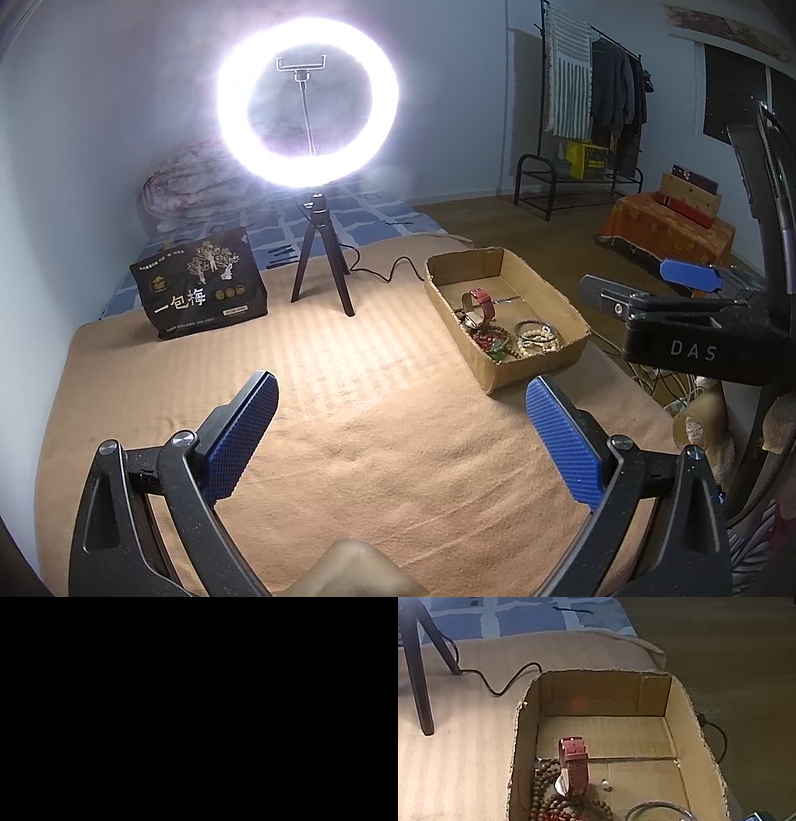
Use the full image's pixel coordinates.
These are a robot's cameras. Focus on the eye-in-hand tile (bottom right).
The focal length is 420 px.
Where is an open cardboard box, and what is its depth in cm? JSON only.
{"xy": [684, 730], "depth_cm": 43.9}
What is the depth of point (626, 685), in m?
0.49
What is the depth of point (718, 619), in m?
1.58
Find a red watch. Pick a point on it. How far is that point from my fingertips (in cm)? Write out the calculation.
Where the fingertips would meet: pixel (563, 802), depth ~ 12.9 cm
Red watch: pixel (573, 767), depth ~ 36.6 cm
Forward = object depth - fingertip depth = 36.6 - 12.9 = 23.7 cm
Right of the fingertips ~ 1.1 cm
Down from the fingertips ~ 3.4 cm
Total distance = sqrt(forward**2 + right**2 + down**2) = sqrt(23.7**2 + 1.1**2 + 3.4**2) = 24.0 cm
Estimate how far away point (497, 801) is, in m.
0.41
